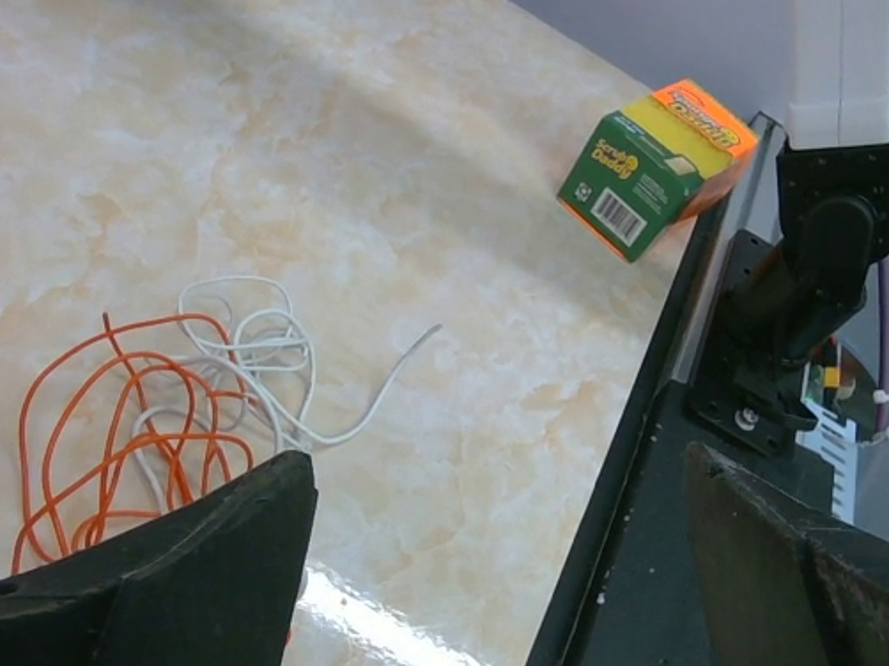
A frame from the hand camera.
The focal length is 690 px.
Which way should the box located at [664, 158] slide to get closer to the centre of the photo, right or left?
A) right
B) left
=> B
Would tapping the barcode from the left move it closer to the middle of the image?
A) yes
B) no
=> B
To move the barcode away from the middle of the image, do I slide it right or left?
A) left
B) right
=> B
